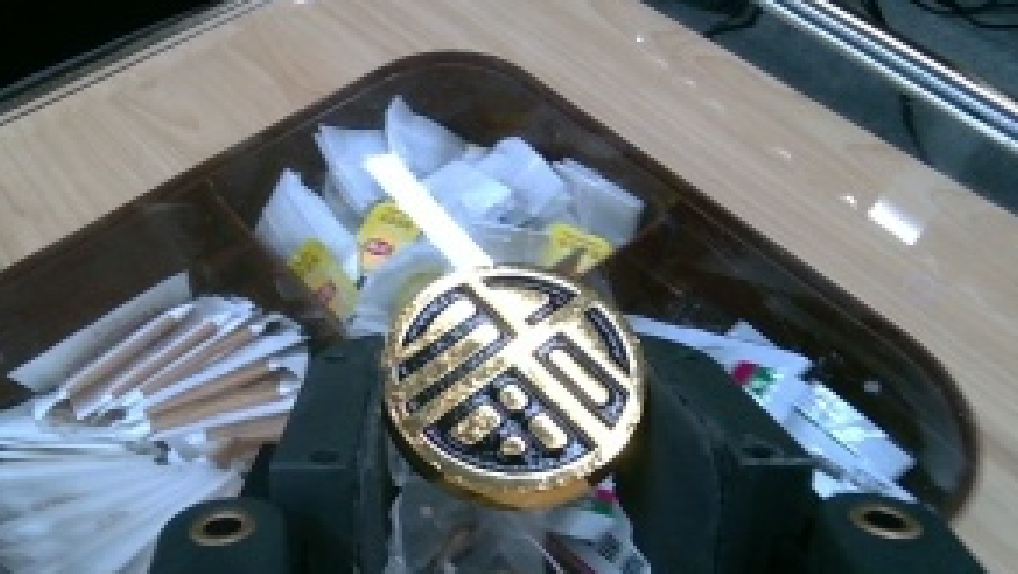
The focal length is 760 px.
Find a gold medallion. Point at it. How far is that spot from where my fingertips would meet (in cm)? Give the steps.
Where the fingertips would meet: at (499, 383), depth ≈ 11.2 cm
Gold medallion: at (515, 379), depth ≈ 8.8 cm
Forward = object depth - fingertip depth = 8.8 - 11.2 = -2.4 cm
Right of the fingertips ≈ 0.0 cm
Down from the fingertips ≈ -0.2 cm
Distance = √(forward² + right² + down²) = √((-2.4)² + 0.0² + (-0.2)²) = 2.4 cm
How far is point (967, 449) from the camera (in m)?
0.208
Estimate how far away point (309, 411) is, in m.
0.081
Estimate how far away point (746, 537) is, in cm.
7.1
